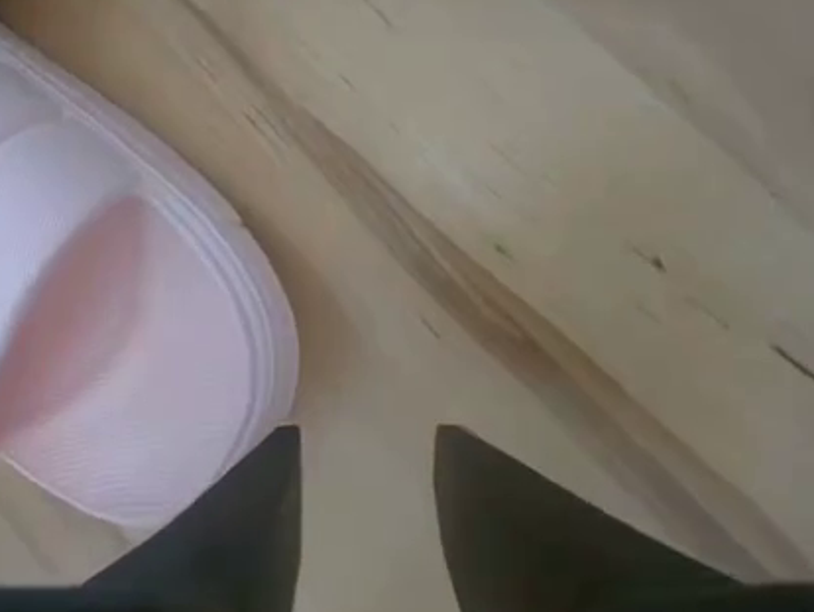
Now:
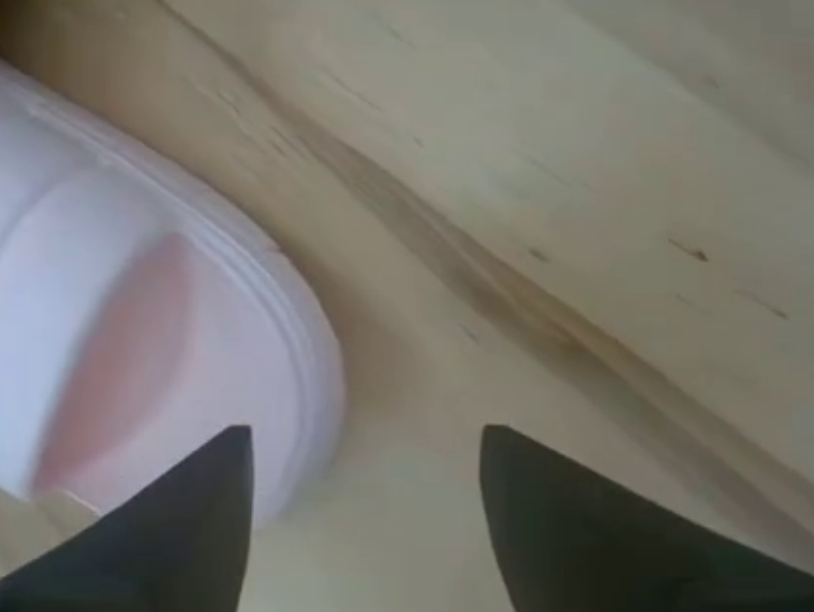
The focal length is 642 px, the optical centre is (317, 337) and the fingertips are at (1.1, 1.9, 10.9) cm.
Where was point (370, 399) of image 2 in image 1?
[317, 377]
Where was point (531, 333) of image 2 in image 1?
[488, 328]
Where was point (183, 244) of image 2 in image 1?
[145, 208]
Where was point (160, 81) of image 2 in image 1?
[138, 41]
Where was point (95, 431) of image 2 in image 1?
[37, 395]
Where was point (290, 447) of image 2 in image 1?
[240, 420]
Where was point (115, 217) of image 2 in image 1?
[76, 173]
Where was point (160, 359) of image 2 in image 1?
[111, 324]
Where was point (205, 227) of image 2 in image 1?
[169, 192]
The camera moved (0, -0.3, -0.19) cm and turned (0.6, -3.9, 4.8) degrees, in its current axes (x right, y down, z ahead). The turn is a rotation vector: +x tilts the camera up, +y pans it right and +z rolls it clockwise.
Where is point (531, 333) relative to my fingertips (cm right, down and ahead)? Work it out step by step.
Same point in image 1: (488, 328)
Lens distortion: small
Without the rotation = (488, 328) rotated by (-0.6, 3.9, -4.8) degrees = (535, 318)
Shift in y = 318 - 333 = -15 px
Pixels from centre = 318 - 337 = -19 px
Depth = (focal length * move down - pixels from centre * move ahead) / shift = (642 * (-0.3) - (-19) * (-0.19)) / (-15) = (-192.6 - 3.61) / (-15) = -196.21 / (-15) = 13.1 cm
Right of the camera = (x - centre x) * depth / focal length = (531 - 317) * 13.1 / 642 = 4.4 cm
Down from the camera = (y - centre y) * depth / focal length = (333 - 337) * 13.1 / 642 = -0.1 cm
From the fingertips = (right, down, depth) - fingertips = (4.4, -0.1, 13.1) - (1.1, 1.9, 10.9) = (3.3, -2.0, 2.2) cm
Between the fingers? no
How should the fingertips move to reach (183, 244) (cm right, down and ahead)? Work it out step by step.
Same point in image 1: (145, 208)
Lens distortion: small
Without the rotation = (145, 208) rotated by (-0.6, 3.9, -4.8) degrees = (182, 230)
Shift in y = 230 - 244 = -14 px
Pixels from centre = 230 - 337 = -107 px
Depth = (focal length * move down - pixels from centre * move ahead) / shift = (642 * (-0.3) - (-107) * (-0.19)) / (-14) = (-192.6 - 20.33) / (-14) = -212.93 / (-14) = 15.2 cm
Right of the camera = (x - centre x) * depth / focal length = (183 - 317) * 15.2 / 642 = -3.2 cm
Down from the camera = (y - centre y) * depth / focal length = (244 - 337) * 15.2 / 642 = -2.2 cm
From the fingertips = (right, down, depth) - fingertips = (-3.2, -2.2, 15.2) - (1.1, 1.9, 10.9) = (-4.3, -4.1, 4.3) cm
Between the fingers? no
